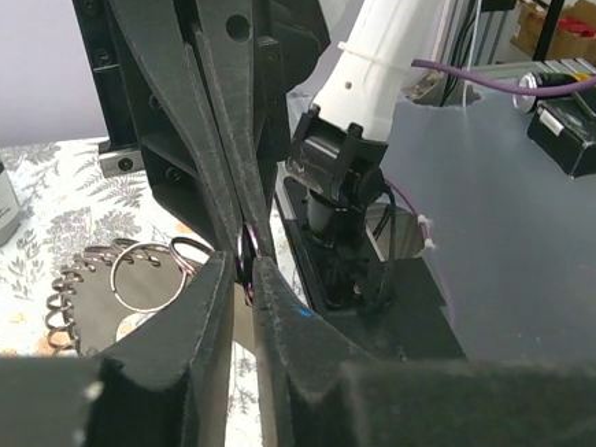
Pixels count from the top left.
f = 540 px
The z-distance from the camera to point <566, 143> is 0.69 m.
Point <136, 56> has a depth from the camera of 0.16 m.
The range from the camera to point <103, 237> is 0.58 m.
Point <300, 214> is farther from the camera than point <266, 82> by 0.40 m.
